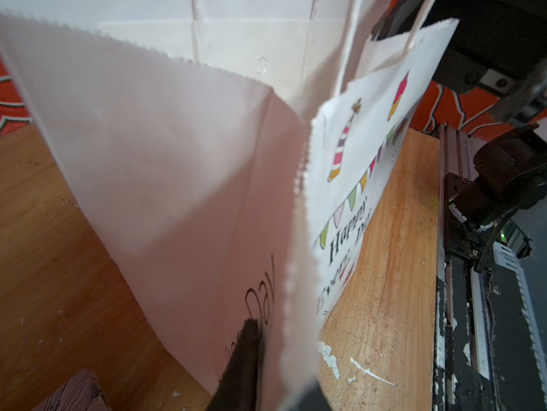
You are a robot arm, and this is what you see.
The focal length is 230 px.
Can you see whether pixel (x=15, y=227) or pixel (x=184, y=65) is farther from the camera? Format: JSON
=> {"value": "pixel (x=15, y=227)"}
Estimate depth: pixel (x=25, y=358). (in cm) Format: JSON
=> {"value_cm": 21.9}
Can you tell if pixel (x=209, y=164) is more than 6 centimeters away from the camera? Format: JSON
=> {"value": true}
Depth of pixel (x=485, y=211) from the viewer? (in cm) Format: JSON
=> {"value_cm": 38.1}
Tell me the distance from the camera to pixel (x=119, y=82). (in cm) Format: JSON
=> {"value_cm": 6.1}
Estimate the distance that separates pixel (x=485, y=211) and pixel (x=119, y=82). (in cm) Format: JSON
=> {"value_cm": 50.4}
Does pixel (x=24, y=155) lie beyond 71 centimeters of the camera? Format: JSON
=> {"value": false}
